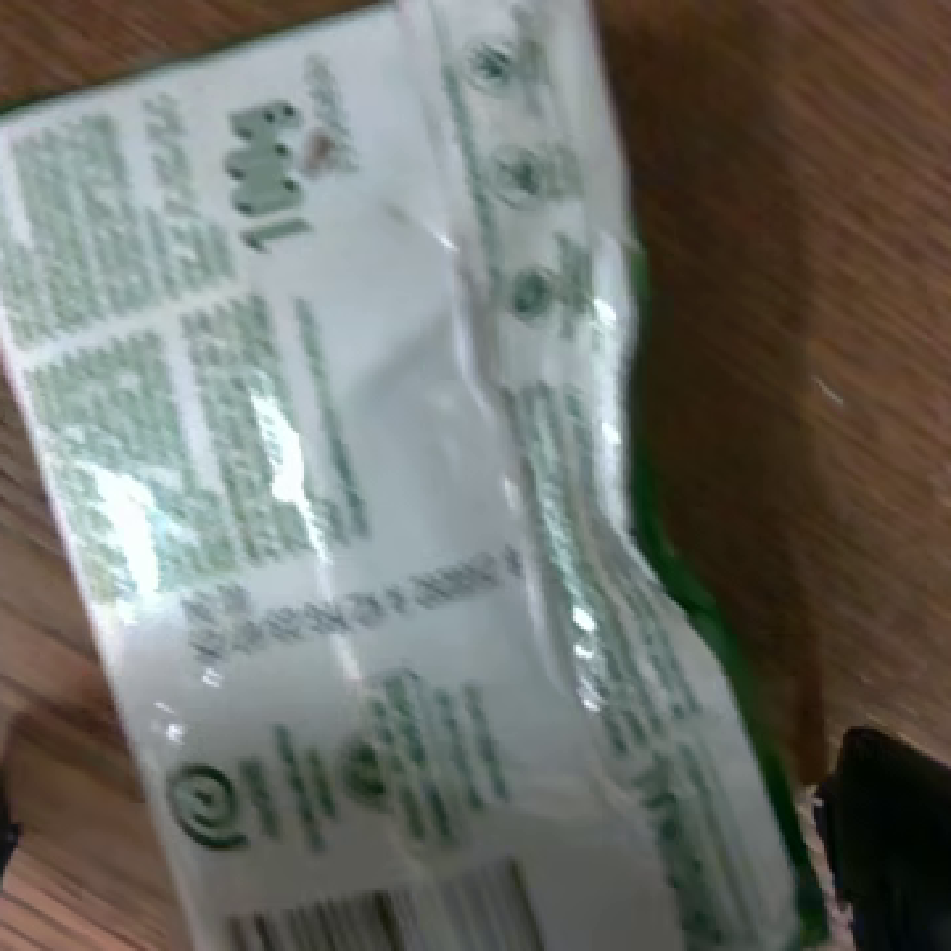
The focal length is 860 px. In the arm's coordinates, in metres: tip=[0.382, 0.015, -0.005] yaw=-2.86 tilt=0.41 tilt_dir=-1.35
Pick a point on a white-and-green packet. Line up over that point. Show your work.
White-and-green packet: pixel (365, 529)
Going straight down, the gripper lands at: (415, 781)
Error right in the picture ≈ -0.004 m
Error up in the picture ≈ 0.031 m
Picture right, in the arm's axes = (cos(yaw), sin(yaw)) = (cos(-2.86), sin(-2.86)) = (-0.961, -0.278)
Picture up, in the arm's axes = (-sin(yaw), cos(yaw)) = (0.278, -0.961)
Move = error right * picture right + error up * picture up = -0.004 * (-0.961, -0.278) + 0.031 * (0.278, -0.961) = (0.012, -0.029) m
New position = tip + move = (0.382, 0.015) + (0.012, -0.029) = (0.394, -0.014) m
Distance to move = sqrt(0.012^2 + (-0.029)^2) = 0.031 m
Lined up before moving (within 0.02 m)? 0.031 >= 0.02, so no
